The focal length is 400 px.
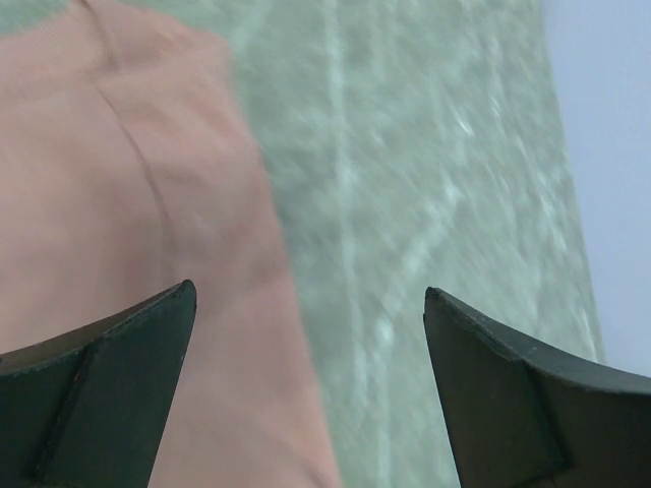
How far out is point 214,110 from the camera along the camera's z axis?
0.751 ft

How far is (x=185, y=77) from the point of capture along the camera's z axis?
8.65 inches

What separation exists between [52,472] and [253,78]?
0.23 meters

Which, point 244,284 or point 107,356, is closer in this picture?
point 107,356

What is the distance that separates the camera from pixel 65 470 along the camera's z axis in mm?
78

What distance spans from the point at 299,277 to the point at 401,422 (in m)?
0.15

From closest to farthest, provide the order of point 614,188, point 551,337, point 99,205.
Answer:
point 99,205
point 551,337
point 614,188

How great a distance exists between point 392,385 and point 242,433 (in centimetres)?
12.3

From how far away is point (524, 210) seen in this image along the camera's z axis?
430 millimetres

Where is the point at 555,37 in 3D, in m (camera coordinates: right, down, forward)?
(0.287, -0.260, 0.487)

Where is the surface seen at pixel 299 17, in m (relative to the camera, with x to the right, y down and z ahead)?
(-0.017, -0.155, 0.267)

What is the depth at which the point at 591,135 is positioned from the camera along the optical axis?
19.15 inches

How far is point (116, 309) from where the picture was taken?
0.640 feet

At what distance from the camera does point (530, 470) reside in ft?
0.24

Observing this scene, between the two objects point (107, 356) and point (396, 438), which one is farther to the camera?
point (396, 438)

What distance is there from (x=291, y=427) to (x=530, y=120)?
16.19 inches

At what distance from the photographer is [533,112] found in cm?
45.2
